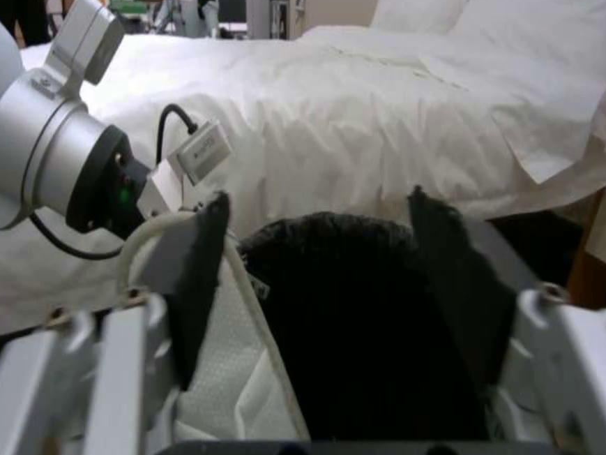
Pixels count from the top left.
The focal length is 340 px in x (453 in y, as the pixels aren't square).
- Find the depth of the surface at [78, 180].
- It's 245 mm away.
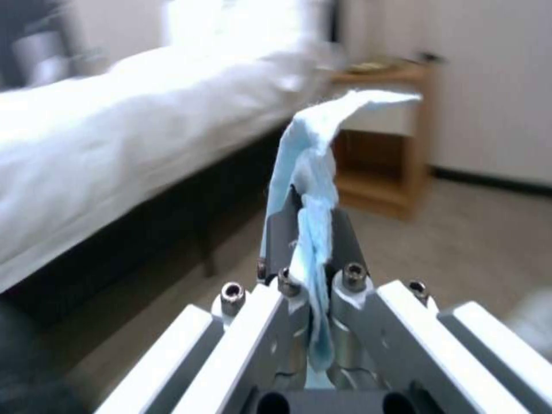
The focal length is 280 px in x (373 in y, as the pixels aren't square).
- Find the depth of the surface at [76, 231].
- It's 613 mm away.
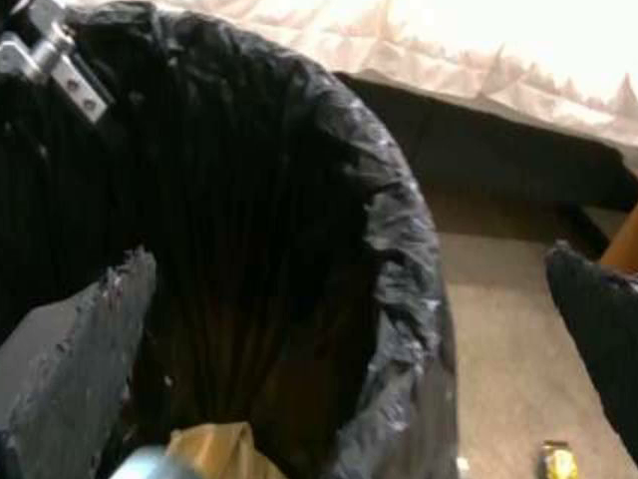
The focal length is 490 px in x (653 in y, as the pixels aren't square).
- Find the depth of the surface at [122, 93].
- It's 268 mm away.
